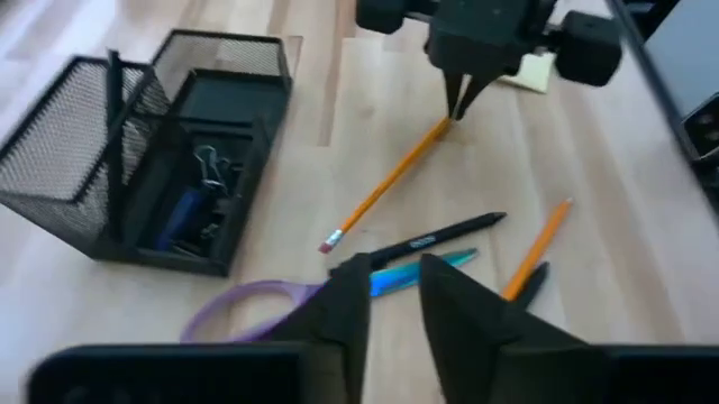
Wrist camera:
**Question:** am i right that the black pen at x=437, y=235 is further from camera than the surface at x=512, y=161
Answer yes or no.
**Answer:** No

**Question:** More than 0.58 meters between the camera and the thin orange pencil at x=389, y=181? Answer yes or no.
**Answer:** No

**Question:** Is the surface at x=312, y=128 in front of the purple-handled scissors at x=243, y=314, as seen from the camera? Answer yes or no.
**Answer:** No

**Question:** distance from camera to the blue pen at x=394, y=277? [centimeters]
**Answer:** Roughly 26 centimeters.

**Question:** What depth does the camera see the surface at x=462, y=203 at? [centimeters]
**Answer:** Roughly 30 centimeters from the viewpoint.

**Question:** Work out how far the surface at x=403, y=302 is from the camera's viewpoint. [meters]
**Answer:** Somewhere near 0.25 meters.

